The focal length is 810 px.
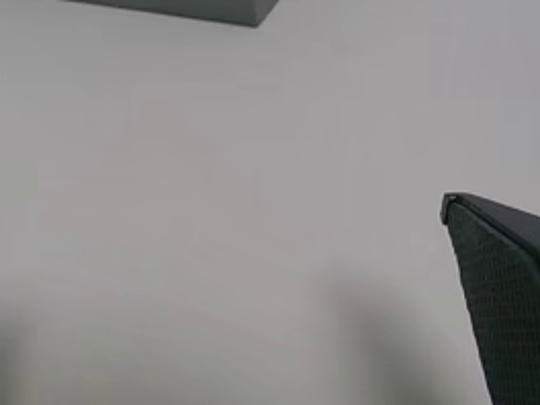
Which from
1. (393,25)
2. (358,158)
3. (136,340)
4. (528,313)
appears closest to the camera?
(528,313)

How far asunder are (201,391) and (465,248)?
59 mm

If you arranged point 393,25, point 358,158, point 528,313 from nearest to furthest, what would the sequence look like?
point 528,313, point 358,158, point 393,25

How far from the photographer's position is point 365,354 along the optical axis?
6.42 inches

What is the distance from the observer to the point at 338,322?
17.0 cm

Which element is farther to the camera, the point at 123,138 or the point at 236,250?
the point at 123,138

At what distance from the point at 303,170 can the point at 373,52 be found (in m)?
0.063

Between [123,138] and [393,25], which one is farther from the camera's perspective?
[393,25]

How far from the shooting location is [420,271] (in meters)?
0.182

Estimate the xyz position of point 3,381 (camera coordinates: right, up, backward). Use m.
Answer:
(-0.054, -0.036, -0.156)

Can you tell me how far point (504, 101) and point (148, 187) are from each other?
0.335ft

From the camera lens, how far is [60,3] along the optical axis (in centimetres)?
28.5

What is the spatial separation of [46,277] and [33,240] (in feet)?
0.046

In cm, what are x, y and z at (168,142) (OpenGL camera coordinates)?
(-2.8, 1.7, -21.8)

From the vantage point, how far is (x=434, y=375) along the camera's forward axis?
160 mm

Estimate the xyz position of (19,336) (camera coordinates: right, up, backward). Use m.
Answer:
(-0.053, -0.029, -0.165)

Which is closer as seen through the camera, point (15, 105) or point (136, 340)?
point (136, 340)

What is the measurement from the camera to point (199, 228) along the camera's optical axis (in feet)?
0.630

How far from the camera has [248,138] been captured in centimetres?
22.0

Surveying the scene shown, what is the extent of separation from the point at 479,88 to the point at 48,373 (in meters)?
0.146

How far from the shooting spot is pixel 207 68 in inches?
9.74

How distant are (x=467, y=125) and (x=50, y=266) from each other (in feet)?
0.382

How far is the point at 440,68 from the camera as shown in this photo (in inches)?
9.66
